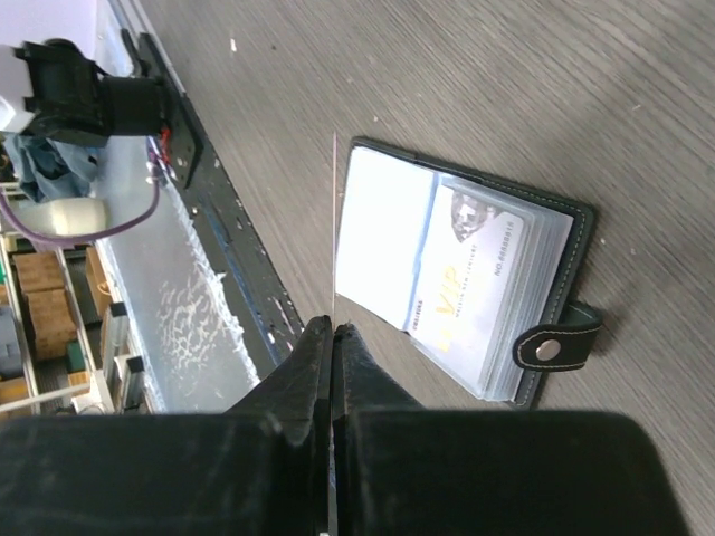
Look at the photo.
Depth to the point at (98,504), please. Round it. Tell me briefly. Maybe 3 cm.
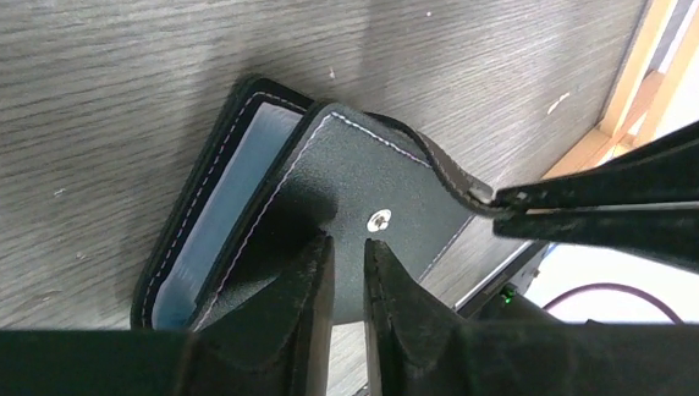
Depth to the point at (530,119), please. Round it. Tell me briefly. Maybe 30 cm.
